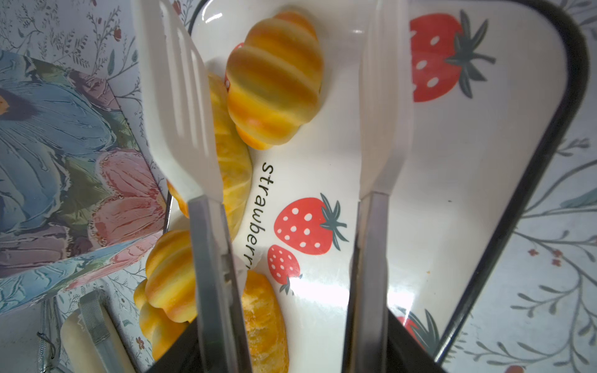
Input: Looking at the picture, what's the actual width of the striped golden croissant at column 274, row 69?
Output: 6.2 centimeters
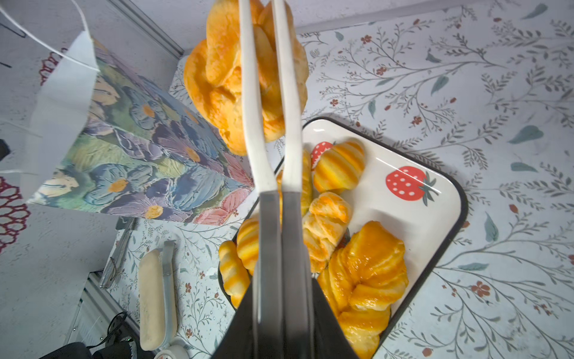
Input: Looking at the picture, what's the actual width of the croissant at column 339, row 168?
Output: 8.1 centimeters
